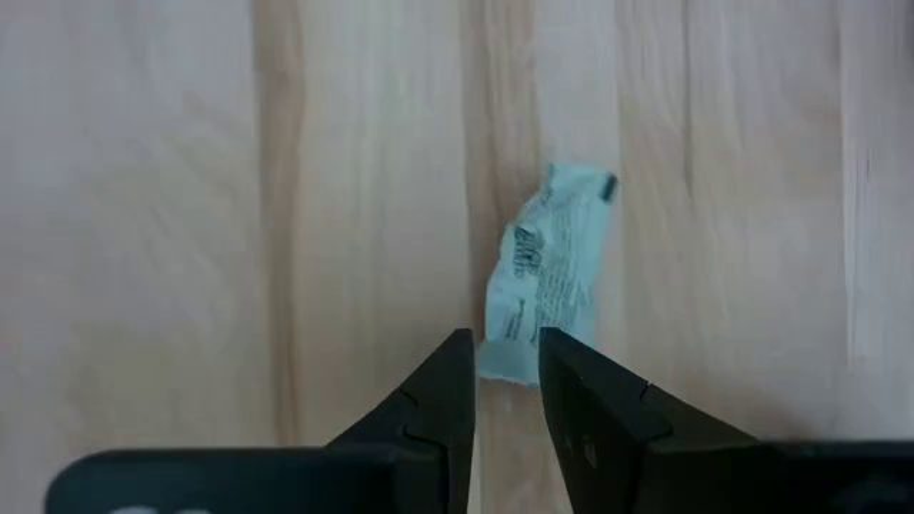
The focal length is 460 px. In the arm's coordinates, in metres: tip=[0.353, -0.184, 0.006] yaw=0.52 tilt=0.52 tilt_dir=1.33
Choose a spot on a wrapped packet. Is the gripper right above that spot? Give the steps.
Wrapped packet: pixel (550, 271)
Spot straight below the gripper: (501, 342)
Error right in the image ~ 0.013 m
Error up in the image ~ 0.017 m
Image right, in the arm's axes = (cos(yaw), sin(yaw)) = (cos(0.52), sin(0.52)) = (0.868, 0.497)
Image up, in the arm's axes = (-sin(yaw), cos(yaw)) = (-0.497, 0.868)
Move = error right * image right + error up * image up = 0.013 * (0.868, 0.497) + 0.017 * (-0.497, 0.868) = (0.003, 0.021) m
Goal = tip + move = (0.353, -0.184) + (0.003, 0.021) = (0.356, -0.163) m
Length of the move = sqrt(0.003**2 + 0.021**2) = 0.021 m
Lined up (within 0.02 m)? 0.021 >= 0.02, so no
